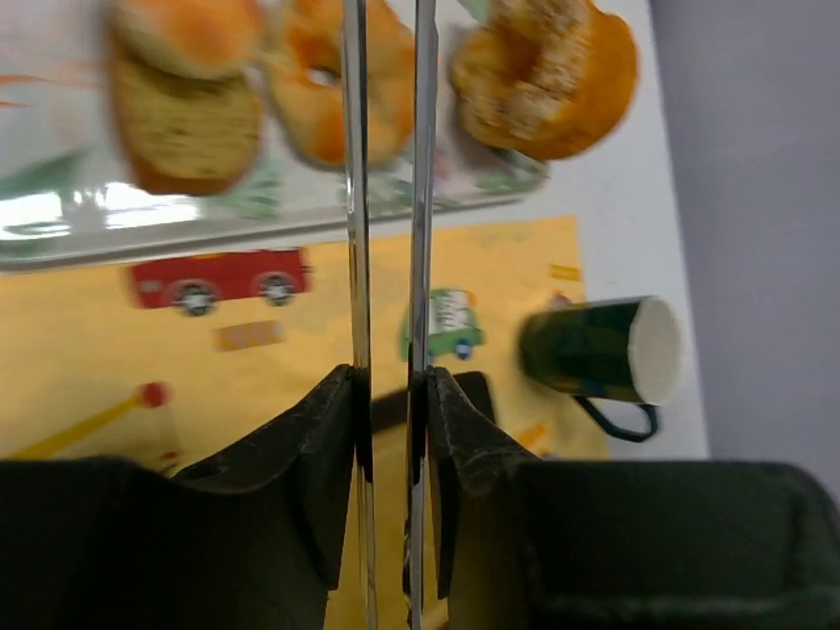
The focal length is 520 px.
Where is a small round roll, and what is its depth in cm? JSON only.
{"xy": [188, 38], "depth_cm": 22.2}
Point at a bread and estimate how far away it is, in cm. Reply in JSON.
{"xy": [188, 131], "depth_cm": 25.2}
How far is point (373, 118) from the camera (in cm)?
30.8
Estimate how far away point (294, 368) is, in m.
0.315
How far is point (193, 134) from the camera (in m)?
0.254
